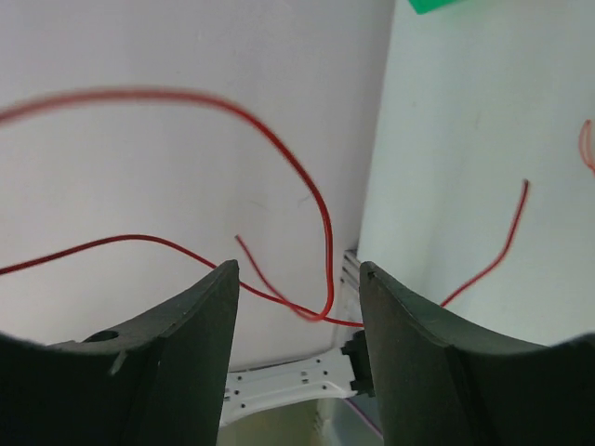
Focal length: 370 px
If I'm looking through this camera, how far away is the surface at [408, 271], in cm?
61.7 centimeters or so.
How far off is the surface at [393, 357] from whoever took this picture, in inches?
Its depth is about 3.6 inches.
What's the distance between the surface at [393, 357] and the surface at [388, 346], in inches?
They're about 0.2 inches apart.
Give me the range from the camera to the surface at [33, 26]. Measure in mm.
Roughly 502 millimeters.
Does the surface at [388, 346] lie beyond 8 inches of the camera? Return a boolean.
False
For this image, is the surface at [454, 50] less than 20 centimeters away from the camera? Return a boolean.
False
